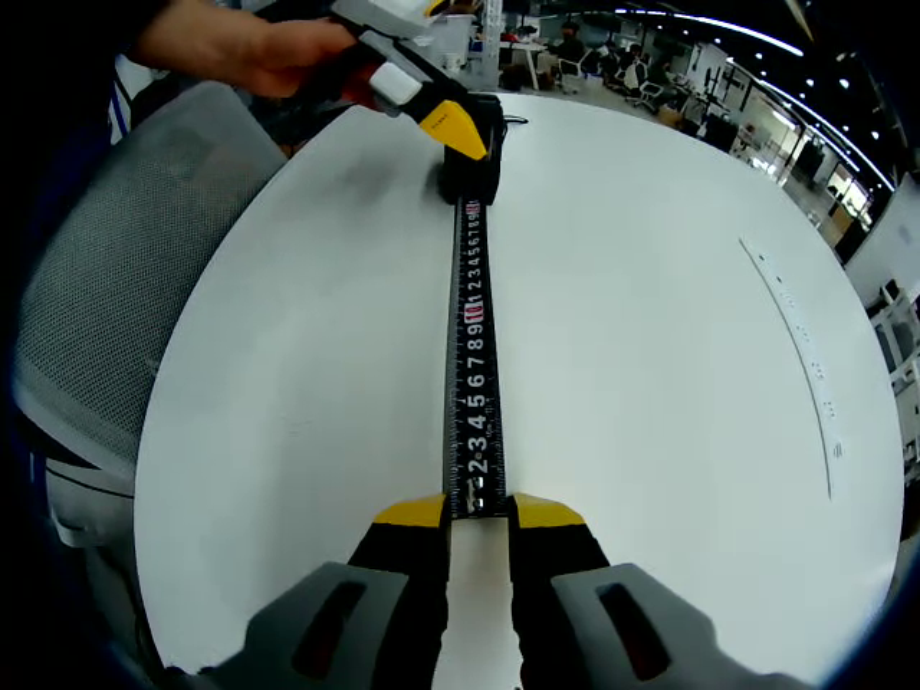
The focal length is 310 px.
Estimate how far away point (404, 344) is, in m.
0.17
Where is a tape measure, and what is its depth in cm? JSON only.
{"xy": [475, 459], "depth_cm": 11.9}
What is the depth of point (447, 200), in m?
0.23
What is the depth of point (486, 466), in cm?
11.8
